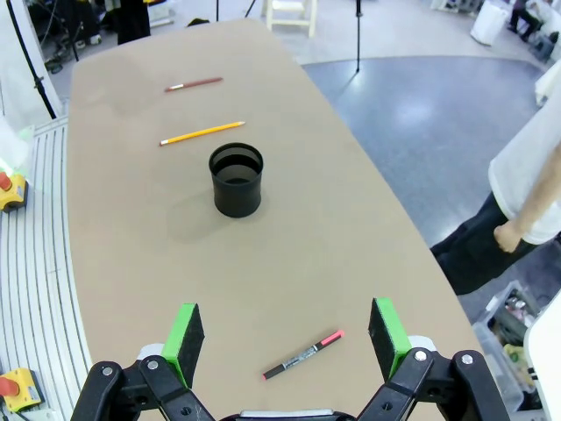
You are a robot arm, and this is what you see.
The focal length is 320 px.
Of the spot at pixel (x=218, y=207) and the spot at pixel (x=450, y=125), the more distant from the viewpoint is the spot at pixel (x=450, y=125).
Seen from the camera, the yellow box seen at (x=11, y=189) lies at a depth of 0.60 m.
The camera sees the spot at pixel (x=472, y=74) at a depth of 2.68 m.
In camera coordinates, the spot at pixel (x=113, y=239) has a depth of 0.50 m.
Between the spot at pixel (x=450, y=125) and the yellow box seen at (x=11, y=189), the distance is 2.65 m.
